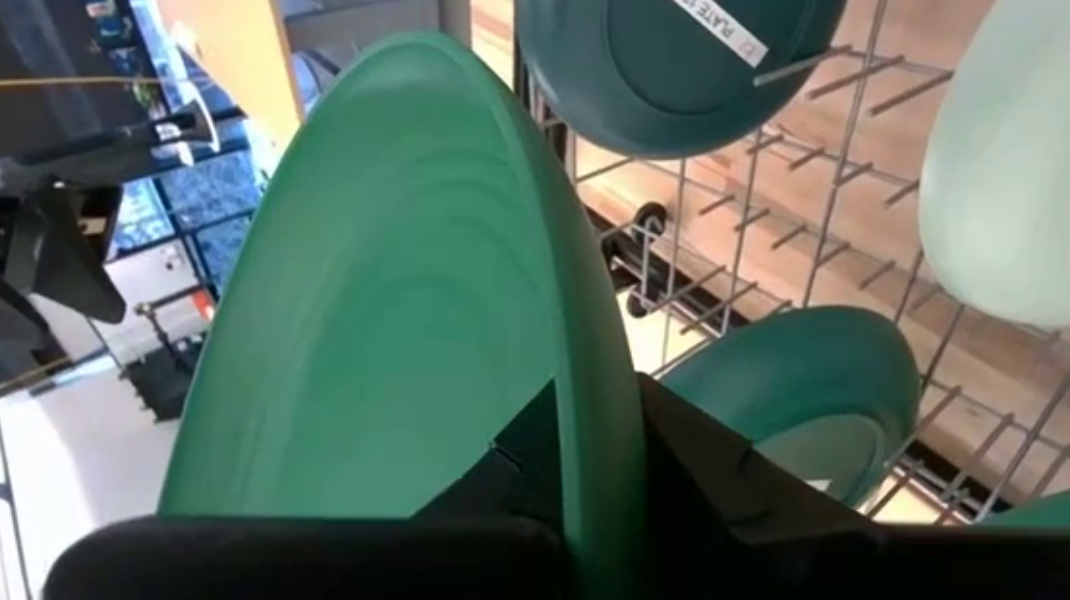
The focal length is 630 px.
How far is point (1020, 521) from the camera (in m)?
0.247
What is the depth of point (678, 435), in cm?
7.8
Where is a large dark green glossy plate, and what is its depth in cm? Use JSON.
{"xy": [647, 85], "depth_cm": 34.1}
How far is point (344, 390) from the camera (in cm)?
21.0
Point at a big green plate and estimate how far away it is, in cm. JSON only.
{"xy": [802, 381], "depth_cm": 34.1}
